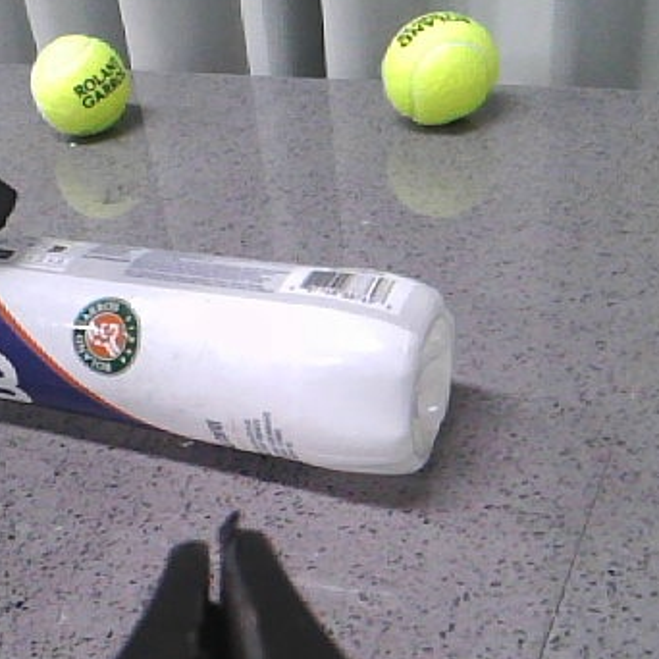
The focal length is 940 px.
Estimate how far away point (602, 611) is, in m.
0.280
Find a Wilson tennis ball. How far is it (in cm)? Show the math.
Position in the image: (79, 76)
Edges: (80, 35), (80, 135)
Span in the image = 135 - 35 = 100 px
Actual span ~ 6.7 cm
Distance from the camera = focal length * actual span / span in the image = 940 * 6.7 / 100 = 63.0 cm
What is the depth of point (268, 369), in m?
0.312
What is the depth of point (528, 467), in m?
0.333
